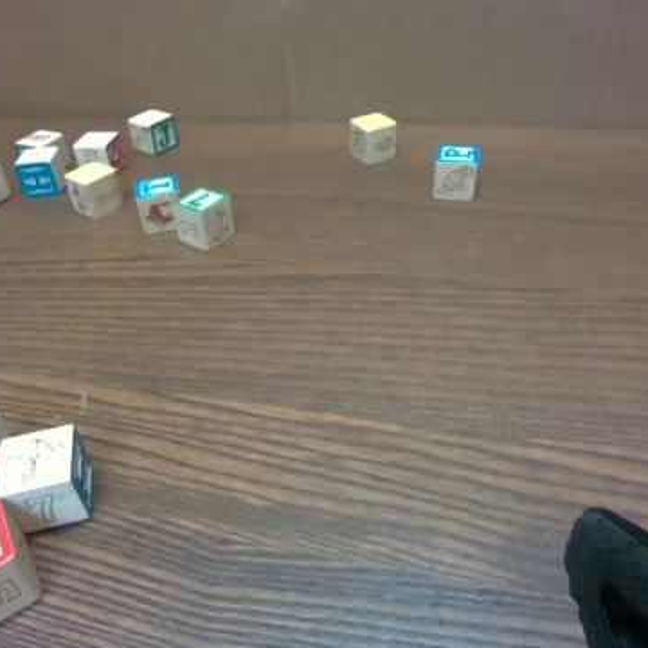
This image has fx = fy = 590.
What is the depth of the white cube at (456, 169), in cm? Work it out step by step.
Actual size ≈ 3.7 cm
Edge pixels: (454, 198), (458, 146)
Apparent size = √((458 − 454)² + (198 − 146)²) = 52 px
Distance = focal length × actual size ÷ apparent size = 590 × 3.7 ÷ 52 = 42.0 cm
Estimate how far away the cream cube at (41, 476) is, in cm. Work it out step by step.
Actual size ≈ 3.9 cm
Edge pixels: (32, 432), (52, 525)
Apparent size = √((52 − 32)² + (525 − 432)²) = 95 px
Distance = focal length × actual size ÷ apparent size = 590 × 3.9 ÷ 95 = 24.2 cm
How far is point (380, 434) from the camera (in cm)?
27.0
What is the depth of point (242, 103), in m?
0.59
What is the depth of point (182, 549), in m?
0.23
